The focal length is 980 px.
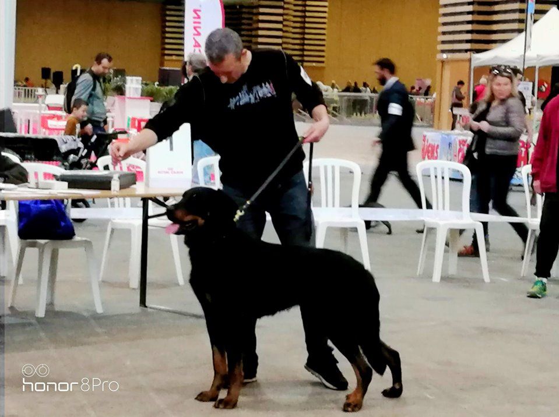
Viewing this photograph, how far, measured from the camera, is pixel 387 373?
4539 mm

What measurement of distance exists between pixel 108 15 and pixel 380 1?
10.3 m

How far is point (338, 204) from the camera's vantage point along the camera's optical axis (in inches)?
285

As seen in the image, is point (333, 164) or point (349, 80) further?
point (349, 80)

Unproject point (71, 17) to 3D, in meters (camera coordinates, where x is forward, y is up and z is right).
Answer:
(36.91, 7.21, -7.83)

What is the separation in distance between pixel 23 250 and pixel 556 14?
1115 cm

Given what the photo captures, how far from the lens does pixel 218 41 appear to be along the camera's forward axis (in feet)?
13.4

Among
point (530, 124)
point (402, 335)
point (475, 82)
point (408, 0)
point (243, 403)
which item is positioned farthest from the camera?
point (408, 0)

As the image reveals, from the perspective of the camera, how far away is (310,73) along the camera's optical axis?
34.5 metres

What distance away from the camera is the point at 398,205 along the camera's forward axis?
11398mm

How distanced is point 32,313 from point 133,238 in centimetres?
102

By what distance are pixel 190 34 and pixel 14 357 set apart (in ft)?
18.4

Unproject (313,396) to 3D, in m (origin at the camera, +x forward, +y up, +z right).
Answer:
(4.20, -0.81, 0.14)

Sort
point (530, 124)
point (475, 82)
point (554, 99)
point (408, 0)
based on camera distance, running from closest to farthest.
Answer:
point (554, 99)
point (530, 124)
point (475, 82)
point (408, 0)

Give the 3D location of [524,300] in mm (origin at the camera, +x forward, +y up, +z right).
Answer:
(6492, -612, 1625)

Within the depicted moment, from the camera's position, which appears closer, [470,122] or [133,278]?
[133,278]

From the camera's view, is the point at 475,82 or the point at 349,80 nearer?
the point at 475,82

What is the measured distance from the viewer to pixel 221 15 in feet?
31.7

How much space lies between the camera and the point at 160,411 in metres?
3.89

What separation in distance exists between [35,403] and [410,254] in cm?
475

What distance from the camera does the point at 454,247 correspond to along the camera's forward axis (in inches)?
291

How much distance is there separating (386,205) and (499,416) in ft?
24.1

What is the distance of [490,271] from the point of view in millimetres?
7558
